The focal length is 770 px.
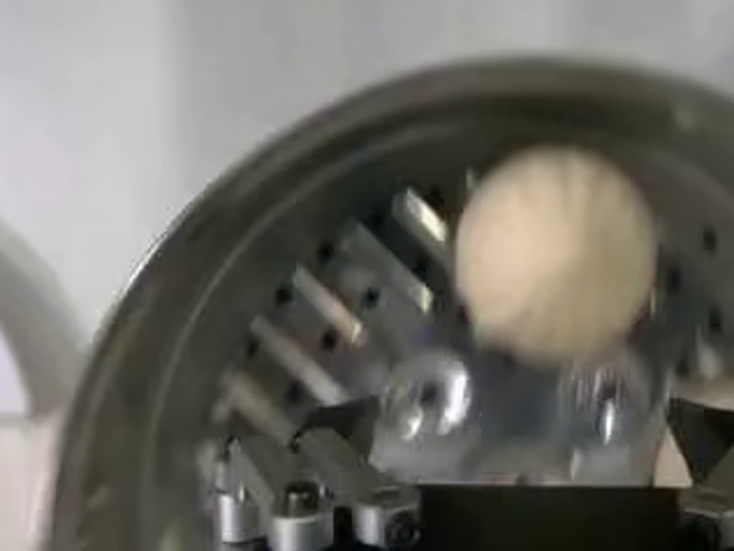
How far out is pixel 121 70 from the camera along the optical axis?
1.492ft

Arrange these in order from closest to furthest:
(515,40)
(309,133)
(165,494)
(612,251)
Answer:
(309,133) < (612,251) < (165,494) < (515,40)

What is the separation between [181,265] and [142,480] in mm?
77

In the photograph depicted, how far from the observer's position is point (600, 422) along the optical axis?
0.953 ft

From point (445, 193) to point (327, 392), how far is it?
8.6 centimetres

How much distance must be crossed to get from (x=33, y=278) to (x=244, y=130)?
14.0 centimetres

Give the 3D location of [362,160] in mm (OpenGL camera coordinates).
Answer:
(-1, 42, -280)

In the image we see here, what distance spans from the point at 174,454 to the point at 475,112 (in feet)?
0.517

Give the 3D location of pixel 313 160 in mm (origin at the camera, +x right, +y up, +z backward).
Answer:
(-16, 37, -254)

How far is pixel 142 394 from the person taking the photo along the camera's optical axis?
0.863ft

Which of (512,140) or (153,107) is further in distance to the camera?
(153,107)

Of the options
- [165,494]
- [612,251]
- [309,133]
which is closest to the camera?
[309,133]

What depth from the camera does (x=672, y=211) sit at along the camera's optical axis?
0.955 feet

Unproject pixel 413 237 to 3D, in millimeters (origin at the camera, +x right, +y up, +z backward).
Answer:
(18, 14, -291)

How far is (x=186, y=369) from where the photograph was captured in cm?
27.8

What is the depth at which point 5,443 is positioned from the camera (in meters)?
0.255

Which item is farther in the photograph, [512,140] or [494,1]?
[494,1]

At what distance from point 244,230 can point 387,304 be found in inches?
2.32

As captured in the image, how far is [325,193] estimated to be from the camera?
0.930 ft

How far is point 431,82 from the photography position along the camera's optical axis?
229 mm

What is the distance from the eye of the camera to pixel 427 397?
29.1 cm

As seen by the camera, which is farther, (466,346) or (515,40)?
(515,40)

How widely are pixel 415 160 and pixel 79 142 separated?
0.810ft
